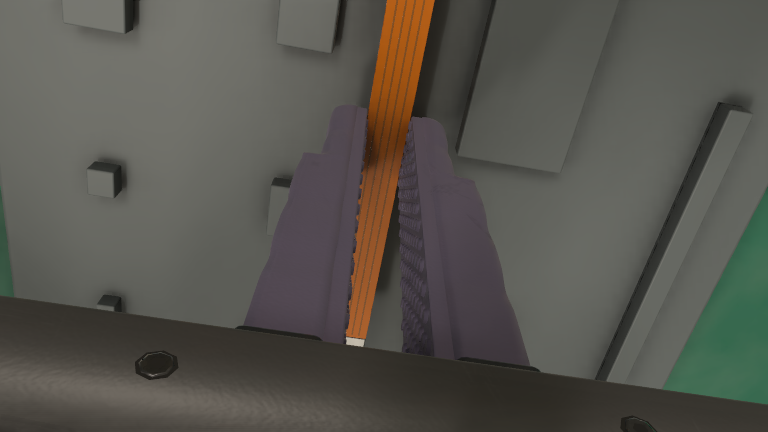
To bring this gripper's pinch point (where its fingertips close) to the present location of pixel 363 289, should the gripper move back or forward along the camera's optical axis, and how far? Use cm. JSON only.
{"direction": "forward", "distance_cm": 2.6}

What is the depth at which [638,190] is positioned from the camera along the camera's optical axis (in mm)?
241

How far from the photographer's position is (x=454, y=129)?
0.753 ft

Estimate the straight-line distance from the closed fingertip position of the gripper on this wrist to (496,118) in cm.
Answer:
4.3

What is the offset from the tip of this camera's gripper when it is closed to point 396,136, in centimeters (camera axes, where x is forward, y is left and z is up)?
(-0.3, -0.4, 0.3)

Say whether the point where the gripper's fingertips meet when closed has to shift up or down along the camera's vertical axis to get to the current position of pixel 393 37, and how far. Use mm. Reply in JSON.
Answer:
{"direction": "up", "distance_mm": 31}

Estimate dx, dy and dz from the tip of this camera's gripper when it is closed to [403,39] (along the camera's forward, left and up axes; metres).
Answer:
(-0.018, -0.006, 0.031)

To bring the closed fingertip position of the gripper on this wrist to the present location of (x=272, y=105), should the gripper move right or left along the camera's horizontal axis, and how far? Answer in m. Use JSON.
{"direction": "left", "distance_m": 0.041}

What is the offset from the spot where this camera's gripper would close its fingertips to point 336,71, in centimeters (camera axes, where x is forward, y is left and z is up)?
(1.3, 1.7, 2.8)

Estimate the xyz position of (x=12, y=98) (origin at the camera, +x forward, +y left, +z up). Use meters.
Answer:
(0.225, 0.136, 0.043)

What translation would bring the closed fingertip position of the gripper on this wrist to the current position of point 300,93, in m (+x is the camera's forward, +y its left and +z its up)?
(0.017, 0.030, 0.021)

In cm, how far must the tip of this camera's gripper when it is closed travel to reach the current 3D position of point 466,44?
4.7

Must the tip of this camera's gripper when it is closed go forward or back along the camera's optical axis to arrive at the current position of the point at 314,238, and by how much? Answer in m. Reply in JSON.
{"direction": "back", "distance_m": 0.085}

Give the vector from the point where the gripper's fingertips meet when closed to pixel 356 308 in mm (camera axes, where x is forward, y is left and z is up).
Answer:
(30, 11, -60)

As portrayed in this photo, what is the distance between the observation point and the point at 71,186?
24.1 centimetres

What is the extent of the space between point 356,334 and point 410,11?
125mm

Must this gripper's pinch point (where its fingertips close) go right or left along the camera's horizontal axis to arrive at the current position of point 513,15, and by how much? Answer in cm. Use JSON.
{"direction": "right", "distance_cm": 4.3}

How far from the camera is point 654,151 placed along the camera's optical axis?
0.765ft
